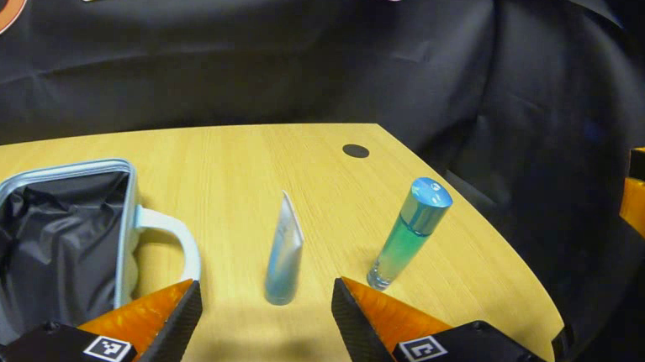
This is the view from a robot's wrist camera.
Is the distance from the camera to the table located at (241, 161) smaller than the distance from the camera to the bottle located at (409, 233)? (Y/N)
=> N
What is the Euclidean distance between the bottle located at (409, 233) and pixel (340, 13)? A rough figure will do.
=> They're about 544mm apart.
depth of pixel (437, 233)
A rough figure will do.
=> Close to 360mm.
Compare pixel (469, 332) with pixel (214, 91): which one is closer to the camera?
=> It's pixel (469, 332).
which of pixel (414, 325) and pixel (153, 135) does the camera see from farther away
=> Pixel (153, 135) is the more distant one.
